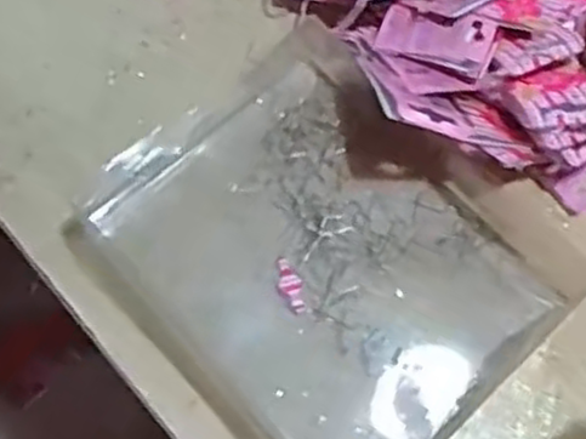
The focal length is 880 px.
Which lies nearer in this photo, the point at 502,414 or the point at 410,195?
the point at 502,414

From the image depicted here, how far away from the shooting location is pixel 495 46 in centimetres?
46.8

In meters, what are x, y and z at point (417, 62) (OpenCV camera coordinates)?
(0.066, -0.083, 0.459)

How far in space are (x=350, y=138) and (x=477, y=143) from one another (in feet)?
0.265

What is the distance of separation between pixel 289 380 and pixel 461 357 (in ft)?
0.286

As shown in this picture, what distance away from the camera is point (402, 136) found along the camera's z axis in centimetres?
49.1

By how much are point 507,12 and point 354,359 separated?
8.03 inches

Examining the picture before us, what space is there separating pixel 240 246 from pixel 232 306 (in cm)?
3.3

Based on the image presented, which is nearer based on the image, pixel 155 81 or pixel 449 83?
pixel 449 83

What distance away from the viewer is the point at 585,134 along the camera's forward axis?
457mm

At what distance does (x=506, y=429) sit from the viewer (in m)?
0.436

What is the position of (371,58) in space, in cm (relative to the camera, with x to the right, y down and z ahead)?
(4.2, -8.5, 46.2)

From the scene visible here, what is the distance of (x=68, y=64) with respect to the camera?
1.707ft

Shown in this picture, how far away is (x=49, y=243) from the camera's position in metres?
0.478

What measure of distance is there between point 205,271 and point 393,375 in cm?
11.0

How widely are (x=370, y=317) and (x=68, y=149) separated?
0.641 feet

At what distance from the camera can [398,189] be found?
0.486m

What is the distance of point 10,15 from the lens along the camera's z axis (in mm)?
534

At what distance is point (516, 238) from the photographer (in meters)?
0.470

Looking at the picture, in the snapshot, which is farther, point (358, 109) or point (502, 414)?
point (358, 109)

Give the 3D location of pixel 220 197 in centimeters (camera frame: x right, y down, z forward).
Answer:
(-4.0, -1.2, 47.9)
